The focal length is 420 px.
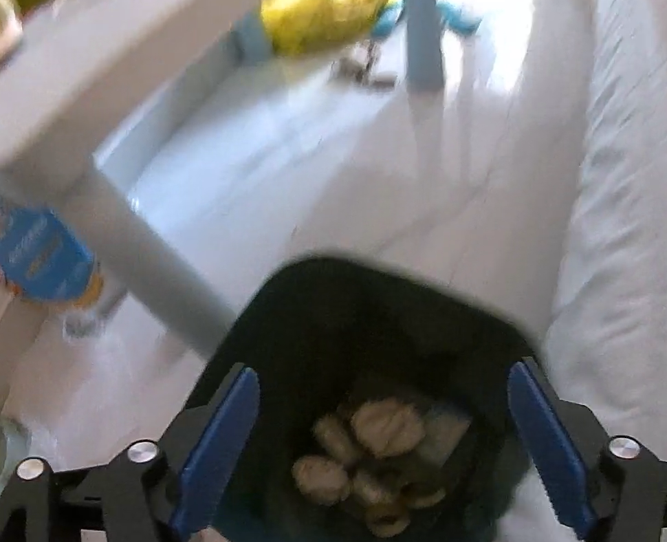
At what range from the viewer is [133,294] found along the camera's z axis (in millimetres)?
345

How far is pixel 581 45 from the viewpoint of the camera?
807mm

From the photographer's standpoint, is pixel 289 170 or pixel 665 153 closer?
pixel 665 153

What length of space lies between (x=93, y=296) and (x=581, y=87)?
104.2 cm

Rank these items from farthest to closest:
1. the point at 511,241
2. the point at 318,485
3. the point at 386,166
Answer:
the point at 386,166
the point at 511,241
the point at 318,485

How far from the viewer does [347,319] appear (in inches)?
15.64

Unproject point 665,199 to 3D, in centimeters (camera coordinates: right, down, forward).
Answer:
(17.8, -3.7, 17.3)

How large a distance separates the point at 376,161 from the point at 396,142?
5.8 centimetres

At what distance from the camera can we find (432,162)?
2.307 ft

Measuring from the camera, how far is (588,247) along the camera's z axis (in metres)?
0.265

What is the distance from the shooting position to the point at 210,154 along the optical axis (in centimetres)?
83.2

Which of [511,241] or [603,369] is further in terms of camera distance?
[511,241]

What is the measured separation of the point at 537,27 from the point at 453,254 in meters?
0.738

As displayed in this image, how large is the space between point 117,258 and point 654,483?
1.122 ft

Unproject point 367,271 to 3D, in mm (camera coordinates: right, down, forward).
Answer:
(25, 0, 305)

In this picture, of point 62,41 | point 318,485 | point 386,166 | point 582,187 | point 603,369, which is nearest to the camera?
point 603,369

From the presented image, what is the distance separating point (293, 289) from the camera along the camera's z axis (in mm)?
332

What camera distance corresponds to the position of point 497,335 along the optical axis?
27.1 centimetres

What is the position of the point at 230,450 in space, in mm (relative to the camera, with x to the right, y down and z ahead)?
(-25, 41, 90)

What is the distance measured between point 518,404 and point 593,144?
14.06 inches

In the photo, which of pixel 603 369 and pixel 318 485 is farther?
pixel 318 485

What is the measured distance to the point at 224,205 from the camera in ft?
2.470

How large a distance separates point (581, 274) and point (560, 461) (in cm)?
23.6
